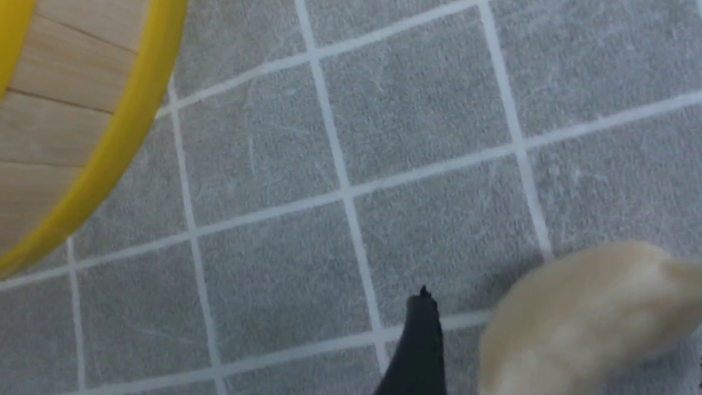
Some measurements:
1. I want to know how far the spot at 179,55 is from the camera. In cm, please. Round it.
Looks like 17 cm.
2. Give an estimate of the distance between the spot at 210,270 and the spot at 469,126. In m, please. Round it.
Roughly 0.09 m.
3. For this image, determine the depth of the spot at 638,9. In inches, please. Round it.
About 5 in.
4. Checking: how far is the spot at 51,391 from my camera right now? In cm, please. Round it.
Around 18 cm.
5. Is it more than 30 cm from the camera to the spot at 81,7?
no
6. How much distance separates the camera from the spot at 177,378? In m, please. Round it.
About 0.16 m.
